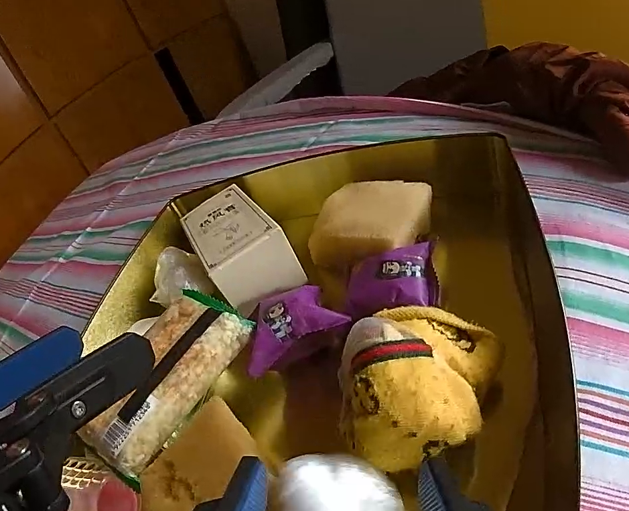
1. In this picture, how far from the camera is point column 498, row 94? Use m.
Close to 0.37 m.
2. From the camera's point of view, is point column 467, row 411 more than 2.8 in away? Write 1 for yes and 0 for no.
1
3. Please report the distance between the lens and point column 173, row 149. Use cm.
About 65 cm from the camera.
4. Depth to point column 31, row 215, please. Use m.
Around 0.81 m.
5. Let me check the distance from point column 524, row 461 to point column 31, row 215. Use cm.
Around 104 cm, point to point.
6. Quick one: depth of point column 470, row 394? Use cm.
Approximately 14 cm.
